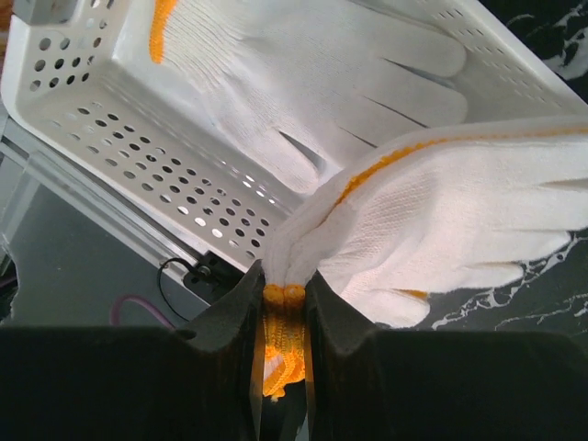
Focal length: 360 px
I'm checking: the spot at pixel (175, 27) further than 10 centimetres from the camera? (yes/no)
yes
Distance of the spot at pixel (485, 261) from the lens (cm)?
about 19.8 centimetres
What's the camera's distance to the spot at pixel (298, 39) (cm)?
about 25.4 centimetres
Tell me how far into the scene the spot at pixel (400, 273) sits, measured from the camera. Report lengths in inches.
about 7.5 inches
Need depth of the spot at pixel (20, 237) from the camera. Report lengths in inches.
about 15.6 inches
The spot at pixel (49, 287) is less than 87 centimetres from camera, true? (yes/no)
yes
